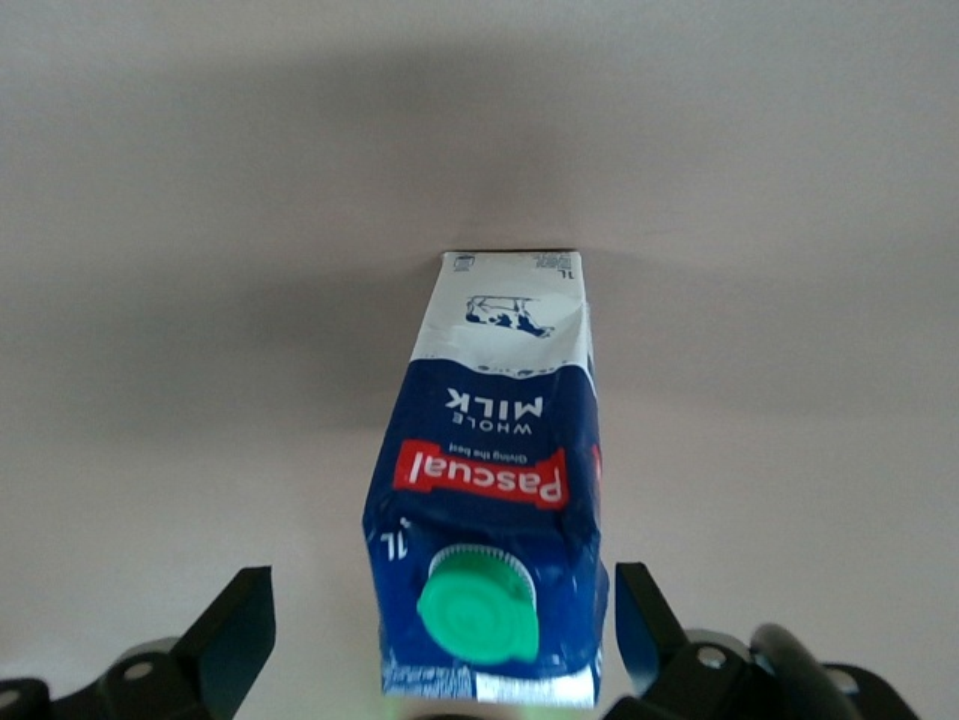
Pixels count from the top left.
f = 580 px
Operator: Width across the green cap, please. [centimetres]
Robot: approximately 3.3 cm
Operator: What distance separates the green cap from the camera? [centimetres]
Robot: approximately 15.8 cm
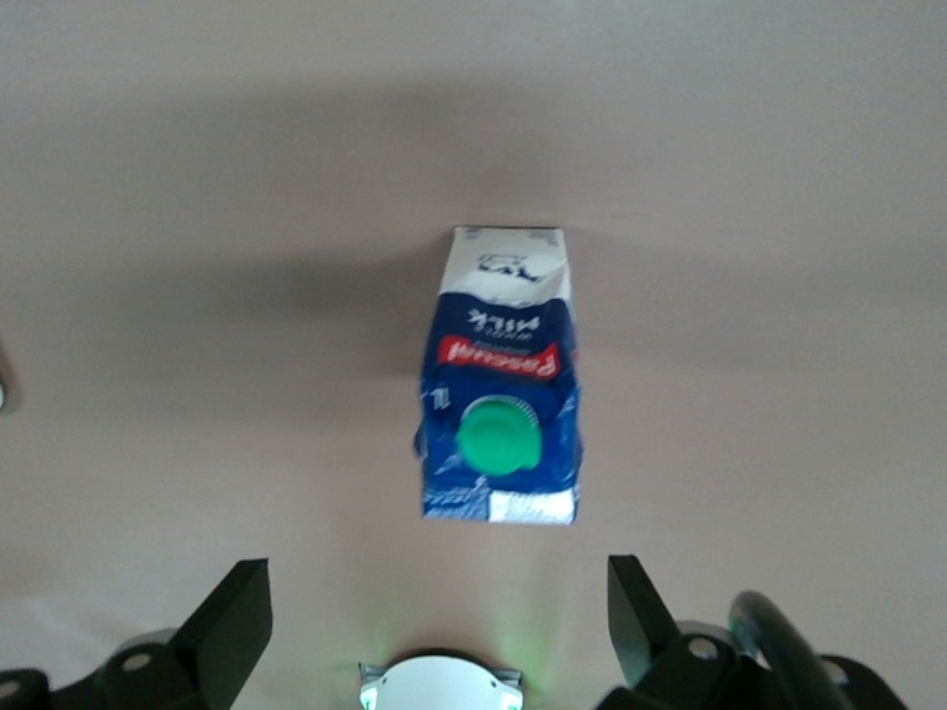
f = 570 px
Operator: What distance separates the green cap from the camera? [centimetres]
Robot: approximately 23.6 cm
